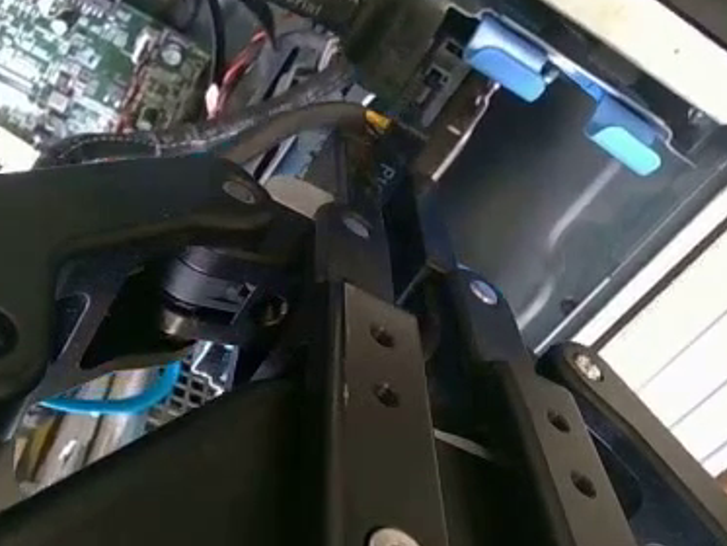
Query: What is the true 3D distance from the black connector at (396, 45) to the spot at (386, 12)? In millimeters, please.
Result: 4 mm.
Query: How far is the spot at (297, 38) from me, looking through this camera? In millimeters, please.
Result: 200 mm.
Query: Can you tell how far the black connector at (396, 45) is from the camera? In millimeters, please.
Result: 100 mm.
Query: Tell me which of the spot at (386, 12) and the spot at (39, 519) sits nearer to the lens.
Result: The spot at (39, 519).
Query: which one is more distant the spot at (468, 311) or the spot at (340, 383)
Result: The spot at (468, 311).
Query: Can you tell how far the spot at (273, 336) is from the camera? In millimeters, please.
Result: 114 mm.
